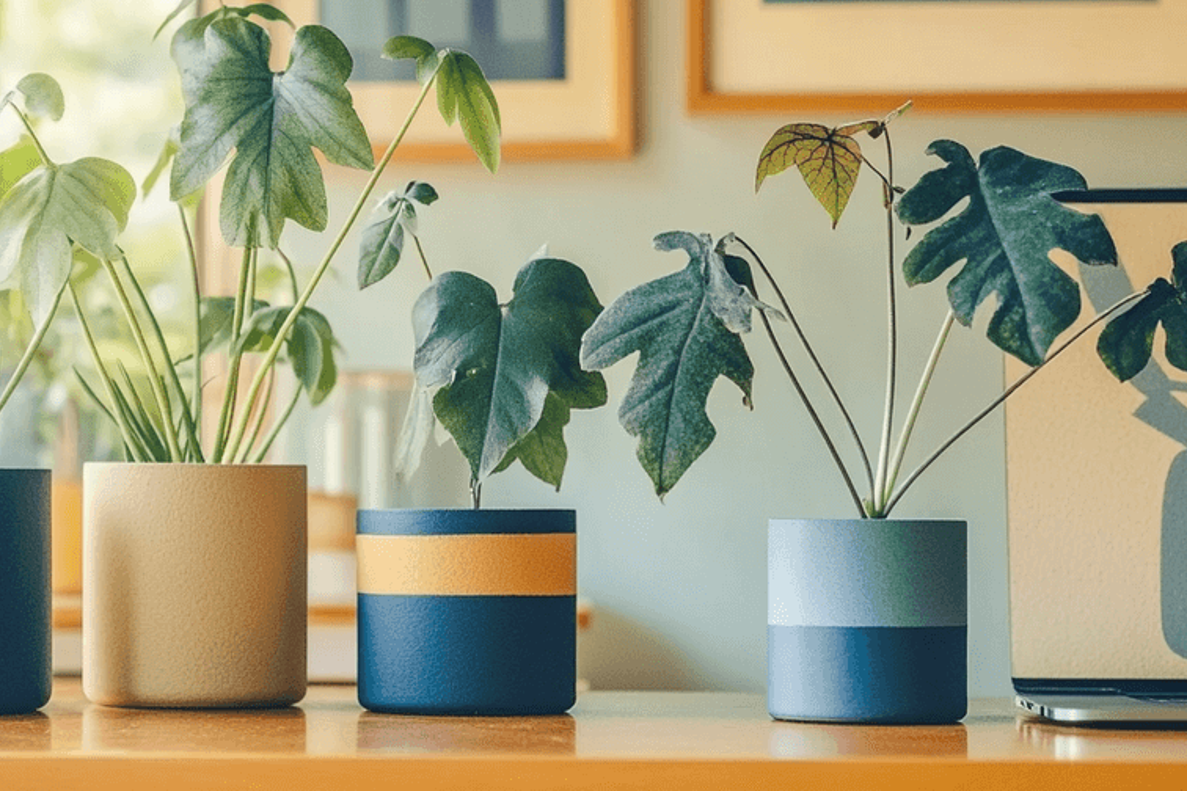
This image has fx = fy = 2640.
farthest of the spot at <672, 61> and the navy and yellow striped pot near <468, 611>: spot at <672, 61>
depth margin the spot at <44, 422> over the beige ceramic pot near <193, 586> (m): 0.32
estimated depth of the spot at <529, 143> (m): 1.48
straight-line distance the beige ceramic pot near <193, 586> to the navy and yellow striped pot near <468, 611> (m): 0.13
